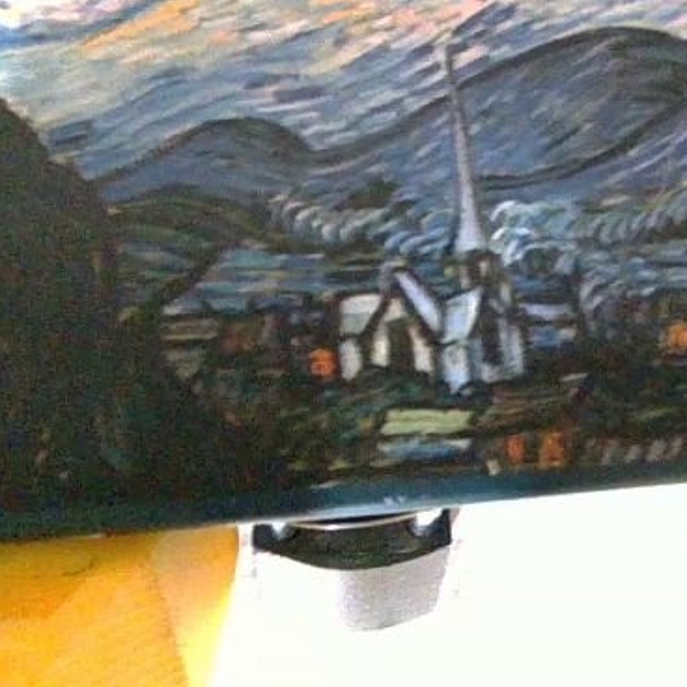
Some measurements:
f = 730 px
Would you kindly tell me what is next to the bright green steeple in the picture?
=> The steeple is actually pale bluish-grey rather than bright green, and it rises above a whitish church among dark village shapes.
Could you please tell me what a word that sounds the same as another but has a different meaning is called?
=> It is called a homophone, such as "pair" and "pear".
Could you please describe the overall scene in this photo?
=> Most of the view is filled by a panel with a swirling, painted-style picture of a village and hills. Below its lower edge are a bright white area, an orange-yellow area on the left, and a small dark object with a greyish patch beneath it. The image is somewhat grainy, and the white area looks overexposed.
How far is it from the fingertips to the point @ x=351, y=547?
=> 0.6 in
